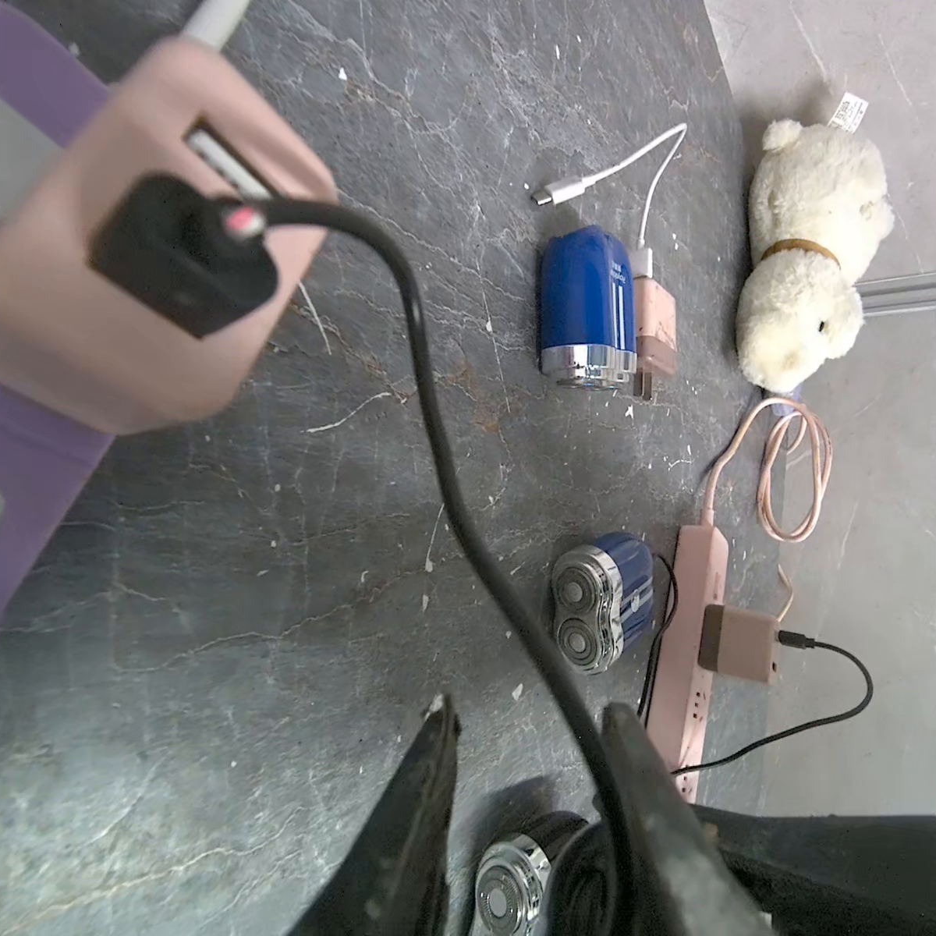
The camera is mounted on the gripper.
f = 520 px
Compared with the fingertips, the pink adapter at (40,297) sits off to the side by 48 mm left.
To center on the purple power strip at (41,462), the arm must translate left.
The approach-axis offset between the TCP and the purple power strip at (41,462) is 13 mm.
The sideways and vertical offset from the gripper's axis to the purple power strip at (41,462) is 80 mm left and 47 mm up.
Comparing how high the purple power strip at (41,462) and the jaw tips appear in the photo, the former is higher.
